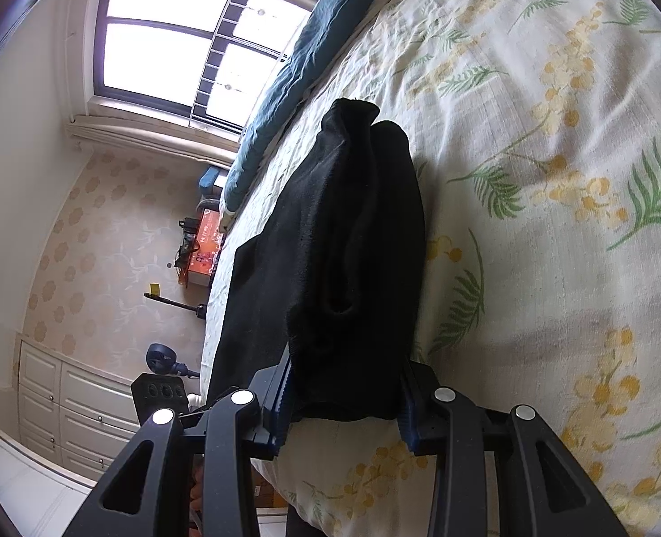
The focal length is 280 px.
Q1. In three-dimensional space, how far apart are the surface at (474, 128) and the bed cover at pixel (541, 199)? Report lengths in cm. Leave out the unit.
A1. 6.5

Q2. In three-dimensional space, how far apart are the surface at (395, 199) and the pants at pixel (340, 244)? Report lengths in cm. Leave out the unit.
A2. 3.9

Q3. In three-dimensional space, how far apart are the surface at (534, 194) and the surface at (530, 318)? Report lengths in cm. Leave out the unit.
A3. 5.0

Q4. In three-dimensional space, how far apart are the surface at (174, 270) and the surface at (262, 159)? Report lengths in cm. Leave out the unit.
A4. 159.8

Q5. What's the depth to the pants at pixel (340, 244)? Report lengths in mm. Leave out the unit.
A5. 105

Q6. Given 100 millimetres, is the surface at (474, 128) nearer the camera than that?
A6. no

